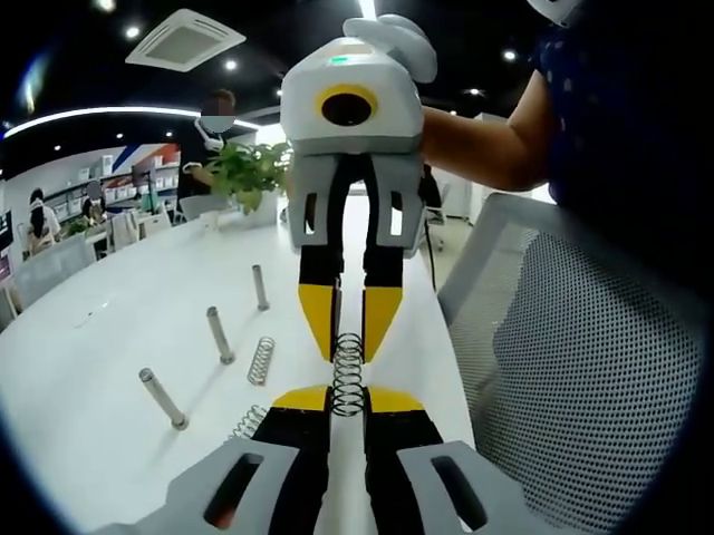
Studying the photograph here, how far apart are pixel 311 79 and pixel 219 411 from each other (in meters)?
0.220

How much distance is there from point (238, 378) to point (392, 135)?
0.712ft

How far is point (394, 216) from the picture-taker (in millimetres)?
129

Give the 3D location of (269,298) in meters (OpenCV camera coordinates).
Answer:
(-0.116, 0.030, 0.314)

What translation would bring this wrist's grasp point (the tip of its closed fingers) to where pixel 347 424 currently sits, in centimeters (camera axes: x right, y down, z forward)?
(-0.7, 4.6, 2.8)

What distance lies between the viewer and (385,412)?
75mm

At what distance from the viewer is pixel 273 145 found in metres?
0.696

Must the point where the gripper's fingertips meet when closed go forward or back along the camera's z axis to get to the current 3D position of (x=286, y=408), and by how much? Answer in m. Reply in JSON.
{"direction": "back", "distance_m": 0.038}

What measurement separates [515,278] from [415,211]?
0.161 metres

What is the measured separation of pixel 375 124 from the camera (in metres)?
0.100

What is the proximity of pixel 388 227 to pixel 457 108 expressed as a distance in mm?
5221

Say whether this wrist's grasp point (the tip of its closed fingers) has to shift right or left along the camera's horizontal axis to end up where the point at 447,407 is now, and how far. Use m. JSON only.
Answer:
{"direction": "right", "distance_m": 0.070}

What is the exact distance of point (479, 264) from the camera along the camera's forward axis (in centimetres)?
27.5

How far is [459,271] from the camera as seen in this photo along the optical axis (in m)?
0.302

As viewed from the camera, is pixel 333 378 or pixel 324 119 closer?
pixel 324 119

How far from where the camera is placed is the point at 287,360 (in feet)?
0.668

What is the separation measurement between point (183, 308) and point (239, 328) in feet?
0.398

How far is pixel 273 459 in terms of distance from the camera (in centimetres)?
4.7

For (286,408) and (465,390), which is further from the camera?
(465,390)

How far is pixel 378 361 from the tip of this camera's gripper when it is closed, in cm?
9.3

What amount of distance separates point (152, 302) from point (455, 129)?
1.642 ft

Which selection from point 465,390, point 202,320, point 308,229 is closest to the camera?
point 308,229

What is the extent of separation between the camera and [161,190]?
324.8 cm

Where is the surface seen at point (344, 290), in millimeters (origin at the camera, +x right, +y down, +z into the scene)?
(-12, 20, 333)

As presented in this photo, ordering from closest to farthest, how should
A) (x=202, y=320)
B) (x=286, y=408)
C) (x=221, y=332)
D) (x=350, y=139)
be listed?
(x=286, y=408), (x=350, y=139), (x=221, y=332), (x=202, y=320)

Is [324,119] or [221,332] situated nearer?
[324,119]

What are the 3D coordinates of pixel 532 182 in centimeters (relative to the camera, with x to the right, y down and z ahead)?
(24.7, -12.9, 23.5)
